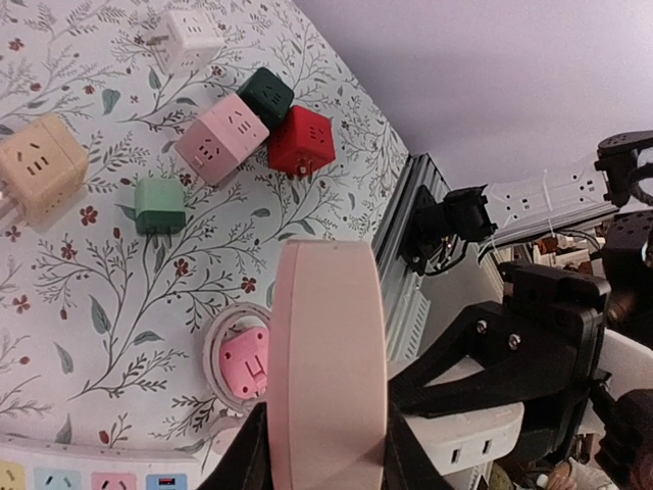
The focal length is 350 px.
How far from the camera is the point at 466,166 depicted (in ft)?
2.487

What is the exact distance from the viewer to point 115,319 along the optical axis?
9.56 inches

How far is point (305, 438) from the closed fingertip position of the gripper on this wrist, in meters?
0.023

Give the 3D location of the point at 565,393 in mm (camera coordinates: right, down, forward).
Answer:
(101, 64, 111)

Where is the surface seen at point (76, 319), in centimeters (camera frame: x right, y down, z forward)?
(-19.1, 6.1, 21.9)

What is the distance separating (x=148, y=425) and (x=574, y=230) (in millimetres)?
871

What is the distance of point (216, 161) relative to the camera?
313 millimetres

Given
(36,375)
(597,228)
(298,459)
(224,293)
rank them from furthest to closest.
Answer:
(597,228), (224,293), (36,375), (298,459)

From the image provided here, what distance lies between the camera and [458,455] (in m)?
0.096

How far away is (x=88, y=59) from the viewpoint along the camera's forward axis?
0.873 feet

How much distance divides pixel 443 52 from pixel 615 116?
0.397m

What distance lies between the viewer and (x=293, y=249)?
9.8 centimetres

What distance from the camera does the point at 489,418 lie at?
0.103 m

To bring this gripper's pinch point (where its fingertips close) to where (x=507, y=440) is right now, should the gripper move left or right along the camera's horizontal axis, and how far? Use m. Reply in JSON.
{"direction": "right", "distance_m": 0.067}

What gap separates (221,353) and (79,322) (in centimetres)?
12.7

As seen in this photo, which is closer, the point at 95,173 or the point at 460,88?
the point at 95,173

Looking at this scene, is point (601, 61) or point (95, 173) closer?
point (95, 173)

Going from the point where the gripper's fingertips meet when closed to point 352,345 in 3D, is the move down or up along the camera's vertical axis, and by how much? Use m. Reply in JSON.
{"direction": "up", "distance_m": 0.028}

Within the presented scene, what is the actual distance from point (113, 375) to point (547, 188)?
55.3 cm

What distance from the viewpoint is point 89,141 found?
257mm

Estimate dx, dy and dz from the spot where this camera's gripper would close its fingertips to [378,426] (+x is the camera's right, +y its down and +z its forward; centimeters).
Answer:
(1.2, -1.0, -2.0)

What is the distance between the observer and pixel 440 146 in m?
0.738

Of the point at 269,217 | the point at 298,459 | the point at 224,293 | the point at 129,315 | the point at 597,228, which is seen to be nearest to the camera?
the point at 298,459

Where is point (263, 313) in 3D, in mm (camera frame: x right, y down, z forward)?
(-60, 75, 345)

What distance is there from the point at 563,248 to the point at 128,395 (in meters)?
1.449

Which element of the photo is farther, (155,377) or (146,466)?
(155,377)

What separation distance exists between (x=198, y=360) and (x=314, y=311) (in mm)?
245
